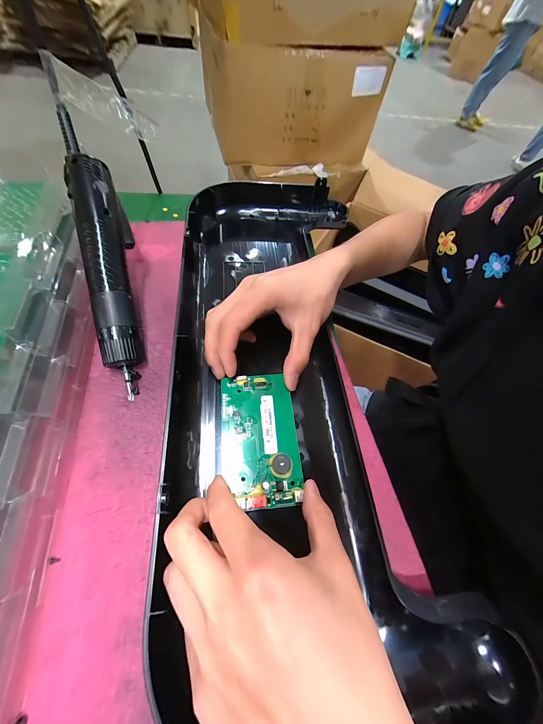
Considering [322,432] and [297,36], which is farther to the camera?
[297,36]

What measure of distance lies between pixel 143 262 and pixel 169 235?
0.206 feet

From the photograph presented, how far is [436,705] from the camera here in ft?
0.489

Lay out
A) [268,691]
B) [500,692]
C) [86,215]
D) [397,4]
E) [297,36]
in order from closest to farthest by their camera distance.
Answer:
[268,691]
[500,692]
[86,215]
[397,4]
[297,36]

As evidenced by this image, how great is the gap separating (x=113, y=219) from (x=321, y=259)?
0.197 m

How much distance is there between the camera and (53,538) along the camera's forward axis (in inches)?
7.19

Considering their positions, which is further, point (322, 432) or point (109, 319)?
point (322, 432)

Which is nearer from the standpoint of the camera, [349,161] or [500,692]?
[500,692]

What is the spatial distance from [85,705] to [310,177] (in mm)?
1139

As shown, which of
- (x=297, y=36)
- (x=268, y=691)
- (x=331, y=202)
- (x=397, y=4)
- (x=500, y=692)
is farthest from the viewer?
(x=297, y=36)

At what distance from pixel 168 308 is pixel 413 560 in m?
0.307

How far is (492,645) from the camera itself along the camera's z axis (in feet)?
0.535

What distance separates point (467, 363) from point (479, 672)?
0.243m

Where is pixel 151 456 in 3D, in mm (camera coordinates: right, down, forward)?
(-95, 75, 215)

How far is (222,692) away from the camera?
114 mm

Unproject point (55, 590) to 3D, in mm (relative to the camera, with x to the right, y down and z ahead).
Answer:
(-134, 142, 169)

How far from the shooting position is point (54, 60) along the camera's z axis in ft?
0.760

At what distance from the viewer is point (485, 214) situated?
26.7cm

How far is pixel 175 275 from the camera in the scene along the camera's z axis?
31.5 cm

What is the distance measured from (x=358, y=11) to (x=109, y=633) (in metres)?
1.199

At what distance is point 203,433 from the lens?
22.4cm

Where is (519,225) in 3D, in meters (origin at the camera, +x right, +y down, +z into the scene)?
(0.217, -0.120, 0.238)

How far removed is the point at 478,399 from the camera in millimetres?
281
